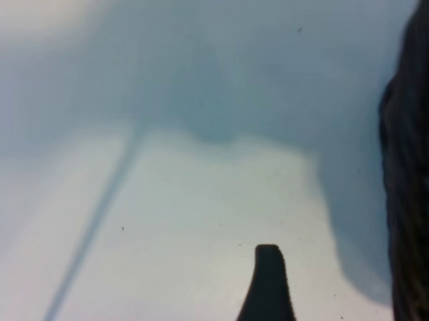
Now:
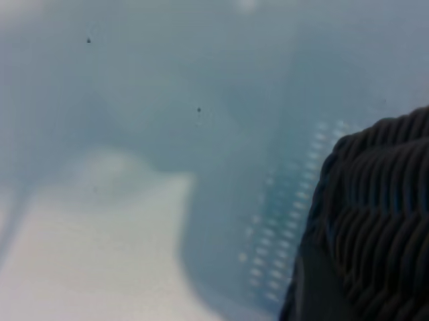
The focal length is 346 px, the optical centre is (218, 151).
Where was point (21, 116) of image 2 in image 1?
[133, 73]
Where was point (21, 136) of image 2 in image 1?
[133, 89]
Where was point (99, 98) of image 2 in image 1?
[193, 58]
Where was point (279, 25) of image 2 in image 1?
out of view
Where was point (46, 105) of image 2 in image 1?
[152, 64]
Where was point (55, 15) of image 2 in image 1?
out of view
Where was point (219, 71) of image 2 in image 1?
[299, 31]
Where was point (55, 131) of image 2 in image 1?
[158, 86]
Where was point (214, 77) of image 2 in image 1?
[293, 37]
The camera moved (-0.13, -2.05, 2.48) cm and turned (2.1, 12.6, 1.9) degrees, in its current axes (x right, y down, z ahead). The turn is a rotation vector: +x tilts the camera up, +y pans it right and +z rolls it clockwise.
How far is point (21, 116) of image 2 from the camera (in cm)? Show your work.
In image 1: (133, 73)
Lens distortion: small
With the camera's turn undone = (133, 73) rotated by (-2.1, -12.6, -1.9) degrees = (45, 85)
Disparity in y = 85 - 116 = -31 px
Pixels from centre = 85 - 151 = -66 px
Depth = (focal length * move down - pixels from centre * move ahead) / disparity = (346 * (-2.05) - (-66) * 2.48) / (-31) = (-709.3 - (-163.68)) / (-31) = -545.62 / (-31) = 17.6 cm
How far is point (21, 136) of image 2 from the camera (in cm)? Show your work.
In image 1: (133, 89)
Lens distortion: small
With the camera's turn undone = (133, 89) rotated by (-2.1, -12.6, -1.9) degrees = (45, 102)
Disparity in y = 102 - 136 = -34 px
Pixels from centre = 102 - 151 = -49 px
Depth = (focal length * move down - pixels from centre * move ahead) / disparity = (346 * (-2.05) - (-49) * 2.48) / (-34) = (-709.3 - (-121.52)) / (-34) = -587.78 / (-34) = 17.3 cm
